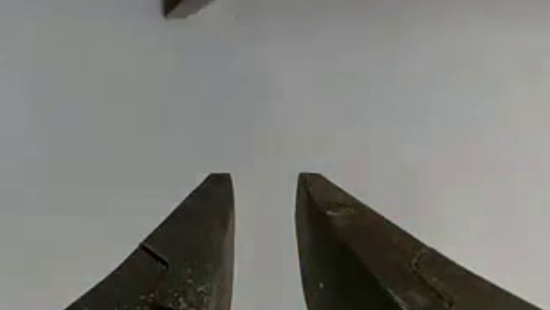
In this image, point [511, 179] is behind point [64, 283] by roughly 7 centimeters.
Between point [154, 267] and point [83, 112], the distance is 21 centimeters.
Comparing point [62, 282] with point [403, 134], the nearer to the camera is point [62, 282].
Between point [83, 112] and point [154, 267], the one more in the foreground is point [154, 267].
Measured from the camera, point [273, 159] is 29 centimeters away.
